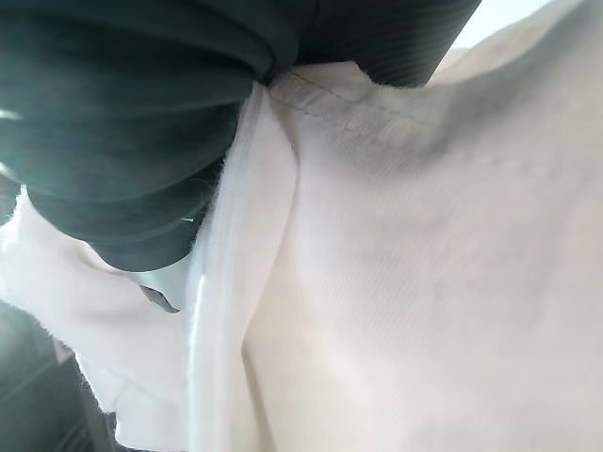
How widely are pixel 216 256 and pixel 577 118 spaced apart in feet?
0.36

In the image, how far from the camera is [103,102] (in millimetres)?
48

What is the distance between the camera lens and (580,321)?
0.285 ft

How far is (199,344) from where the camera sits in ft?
0.31

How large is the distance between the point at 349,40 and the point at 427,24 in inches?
0.72

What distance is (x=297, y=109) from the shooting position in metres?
0.07

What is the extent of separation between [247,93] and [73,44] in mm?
33

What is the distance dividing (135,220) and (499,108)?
100 millimetres

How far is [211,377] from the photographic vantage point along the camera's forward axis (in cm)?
9.6

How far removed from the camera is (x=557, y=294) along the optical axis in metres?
0.09

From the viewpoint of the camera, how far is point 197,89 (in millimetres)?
56

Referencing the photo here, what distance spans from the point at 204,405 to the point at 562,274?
0.12 m

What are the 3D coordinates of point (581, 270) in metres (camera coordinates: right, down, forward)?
(0.085, 0.010, 0.085)

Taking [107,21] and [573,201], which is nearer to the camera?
[107,21]

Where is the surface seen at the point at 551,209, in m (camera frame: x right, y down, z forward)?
(0.076, -0.008, 0.085)

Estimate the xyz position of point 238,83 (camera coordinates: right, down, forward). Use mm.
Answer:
(-10, -32, 61)

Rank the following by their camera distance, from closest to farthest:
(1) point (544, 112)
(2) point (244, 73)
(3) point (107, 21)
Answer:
(3) point (107, 21) < (2) point (244, 73) < (1) point (544, 112)

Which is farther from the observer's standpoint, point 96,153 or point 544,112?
point 544,112

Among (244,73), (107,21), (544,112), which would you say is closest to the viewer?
(107,21)

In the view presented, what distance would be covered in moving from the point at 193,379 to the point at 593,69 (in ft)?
0.49

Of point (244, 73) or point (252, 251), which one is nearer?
point (244, 73)

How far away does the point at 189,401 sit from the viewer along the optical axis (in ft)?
0.34

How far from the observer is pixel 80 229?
0.07m
